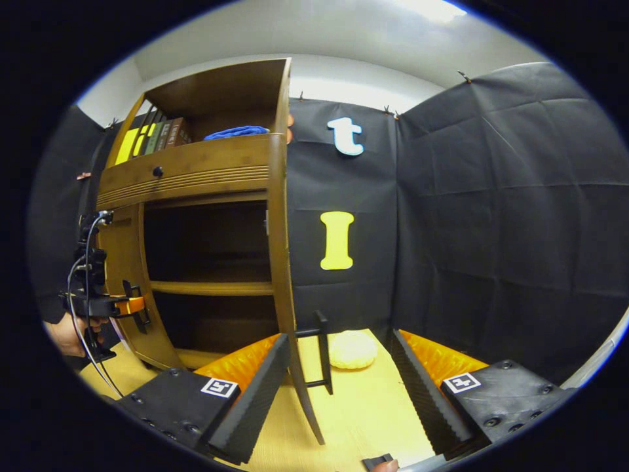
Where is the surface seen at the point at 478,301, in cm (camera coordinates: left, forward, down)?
(-64.6, 60.8, 29.8)

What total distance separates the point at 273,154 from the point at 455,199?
89.5cm

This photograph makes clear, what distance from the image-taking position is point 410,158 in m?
1.057

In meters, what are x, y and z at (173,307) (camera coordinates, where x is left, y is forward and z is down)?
(0.623, 0.712, 0.337)

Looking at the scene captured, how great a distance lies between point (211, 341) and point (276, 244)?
740mm

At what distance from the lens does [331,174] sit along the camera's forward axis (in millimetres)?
1045

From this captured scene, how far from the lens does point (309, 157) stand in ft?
3.359

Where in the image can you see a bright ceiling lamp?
(433, 10)

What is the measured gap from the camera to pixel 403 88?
118.6 centimetres

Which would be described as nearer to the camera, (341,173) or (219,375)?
(219,375)

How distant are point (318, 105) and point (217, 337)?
1.456 metres

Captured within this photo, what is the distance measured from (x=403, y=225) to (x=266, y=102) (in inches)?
39.70

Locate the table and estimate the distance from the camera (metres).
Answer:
[361, 400], 0.376 metres

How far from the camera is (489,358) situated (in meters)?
0.472

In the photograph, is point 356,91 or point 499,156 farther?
point 356,91

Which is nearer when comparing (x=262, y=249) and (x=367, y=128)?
(x=262, y=249)

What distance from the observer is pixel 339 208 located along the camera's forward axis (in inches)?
40.84

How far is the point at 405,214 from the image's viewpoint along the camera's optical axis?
42.64 inches

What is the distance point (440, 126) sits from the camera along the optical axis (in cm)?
79.9
